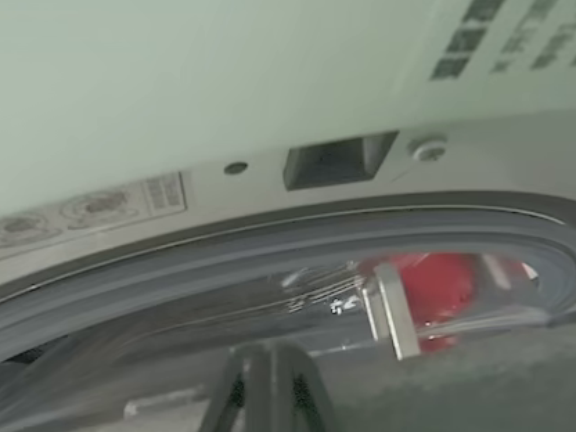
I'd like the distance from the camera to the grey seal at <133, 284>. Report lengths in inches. Estimated at 6.8 in.
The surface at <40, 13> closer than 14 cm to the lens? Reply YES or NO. YES
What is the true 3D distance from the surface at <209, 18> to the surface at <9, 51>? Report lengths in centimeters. Roughly 2.1 cm in a straight line.
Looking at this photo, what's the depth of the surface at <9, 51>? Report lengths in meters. The camera is 0.076 m from the surface at <9, 51>.
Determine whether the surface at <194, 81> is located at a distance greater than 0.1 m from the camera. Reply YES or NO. NO
